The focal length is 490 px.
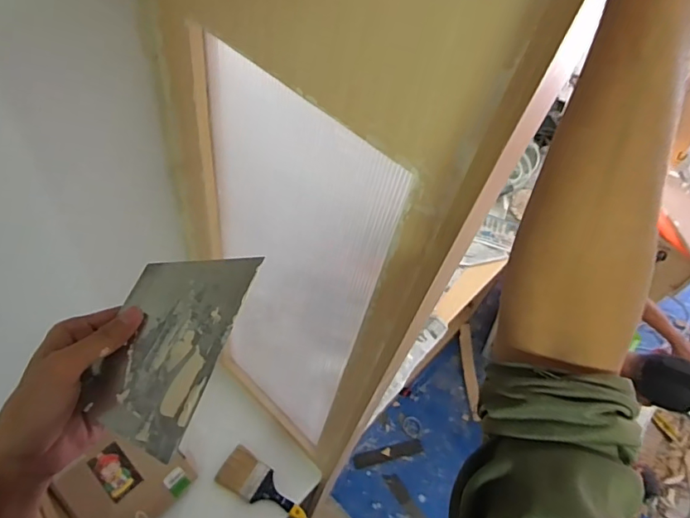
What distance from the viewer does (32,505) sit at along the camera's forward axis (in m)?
0.325

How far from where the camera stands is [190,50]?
663 millimetres

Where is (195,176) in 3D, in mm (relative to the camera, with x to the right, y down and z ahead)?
(-271, -149, 870)

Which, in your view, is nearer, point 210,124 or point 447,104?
point 447,104

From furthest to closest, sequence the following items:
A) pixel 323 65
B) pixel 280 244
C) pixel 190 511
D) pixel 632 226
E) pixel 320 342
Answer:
pixel 190 511 → pixel 320 342 → pixel 280 244 → pixel 323 65 → pixel 632 226

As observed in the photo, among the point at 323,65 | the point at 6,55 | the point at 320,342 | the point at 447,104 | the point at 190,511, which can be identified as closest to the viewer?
the point at 447,104

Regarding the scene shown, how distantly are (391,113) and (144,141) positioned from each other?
2.019 ft

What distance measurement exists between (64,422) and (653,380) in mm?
1835

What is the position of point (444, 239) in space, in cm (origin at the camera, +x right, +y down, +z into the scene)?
(9.9, -2.0, 50.3)

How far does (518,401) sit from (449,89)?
265mm

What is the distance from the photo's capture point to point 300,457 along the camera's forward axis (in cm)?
138.6

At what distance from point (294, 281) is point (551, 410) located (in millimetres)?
674

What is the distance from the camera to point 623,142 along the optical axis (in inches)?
10.25

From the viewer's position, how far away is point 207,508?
1272 mm

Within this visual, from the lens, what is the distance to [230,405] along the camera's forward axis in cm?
141.5

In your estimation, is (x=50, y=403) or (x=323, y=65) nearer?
(x=50, y=403)

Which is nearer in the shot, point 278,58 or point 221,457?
point 278,58

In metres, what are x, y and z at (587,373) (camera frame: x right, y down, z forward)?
(0.136, 0.064, 0.287)

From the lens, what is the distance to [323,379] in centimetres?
110.7

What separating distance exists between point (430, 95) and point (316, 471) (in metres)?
1.215

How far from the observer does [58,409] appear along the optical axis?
305 mm

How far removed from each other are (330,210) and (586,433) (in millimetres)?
492

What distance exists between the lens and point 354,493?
87.68 inches
